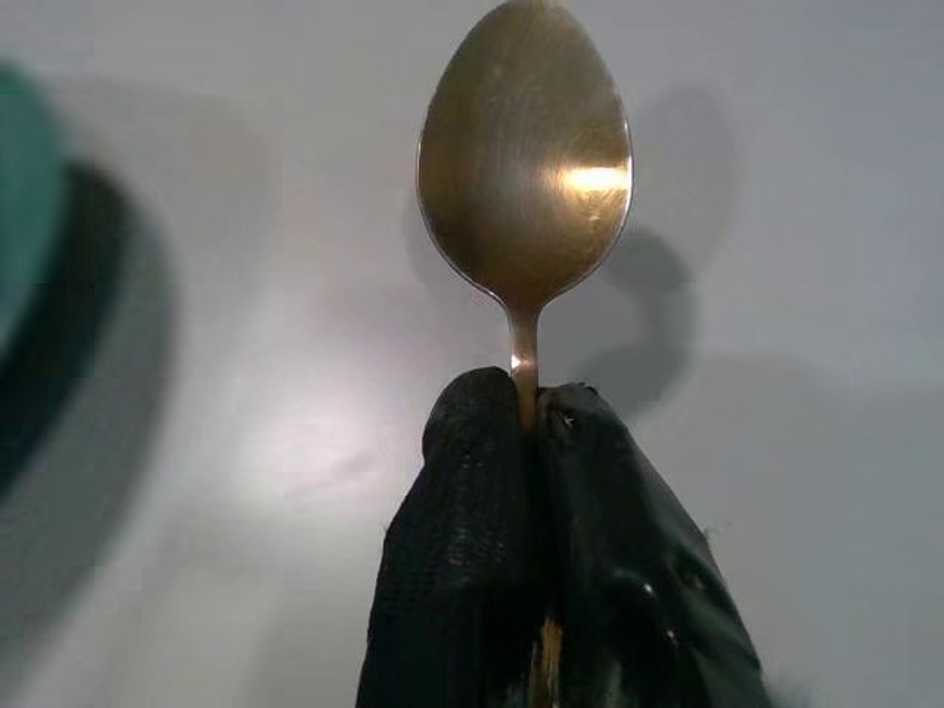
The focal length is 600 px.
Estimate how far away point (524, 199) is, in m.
0.11
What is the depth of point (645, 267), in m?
0.16
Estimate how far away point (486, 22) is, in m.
0.11
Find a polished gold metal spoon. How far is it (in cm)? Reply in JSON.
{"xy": [527, 164], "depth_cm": 11.3}
